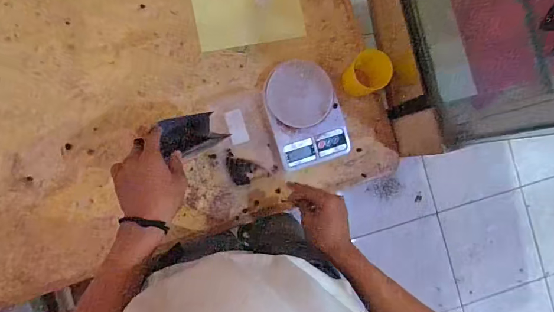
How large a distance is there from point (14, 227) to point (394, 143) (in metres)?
0.726

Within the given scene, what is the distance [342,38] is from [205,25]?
27.9cm

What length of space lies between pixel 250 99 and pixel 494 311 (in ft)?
4.921

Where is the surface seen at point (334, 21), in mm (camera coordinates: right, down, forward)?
(119, -279, 735)

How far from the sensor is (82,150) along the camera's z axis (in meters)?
0.650

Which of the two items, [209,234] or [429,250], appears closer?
[209,234]

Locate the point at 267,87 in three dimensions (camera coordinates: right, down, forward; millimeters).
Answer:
(-18, -128, 667)

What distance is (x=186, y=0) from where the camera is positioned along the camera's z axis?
2.260 feet

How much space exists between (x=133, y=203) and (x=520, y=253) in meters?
1.677

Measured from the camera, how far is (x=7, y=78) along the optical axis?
25.41 inches

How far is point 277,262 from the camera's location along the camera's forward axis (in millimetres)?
397

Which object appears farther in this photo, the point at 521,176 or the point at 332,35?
the point at 521,176

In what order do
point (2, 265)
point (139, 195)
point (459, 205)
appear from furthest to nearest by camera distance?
point (459, 205), point (2, 265), point (139, 195)

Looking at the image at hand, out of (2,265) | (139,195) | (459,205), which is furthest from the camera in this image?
(459,205)

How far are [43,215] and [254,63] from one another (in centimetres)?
47.8

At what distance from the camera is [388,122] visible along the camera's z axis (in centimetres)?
72.0

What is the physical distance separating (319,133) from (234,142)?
0.162m

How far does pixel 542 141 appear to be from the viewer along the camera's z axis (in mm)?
1548

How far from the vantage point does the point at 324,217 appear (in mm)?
544

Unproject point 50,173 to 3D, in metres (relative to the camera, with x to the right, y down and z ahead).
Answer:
(-0.408, 0.031, 0.638)

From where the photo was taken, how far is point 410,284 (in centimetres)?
154.8

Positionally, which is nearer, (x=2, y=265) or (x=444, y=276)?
(x=2, y=265)

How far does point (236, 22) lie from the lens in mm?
686
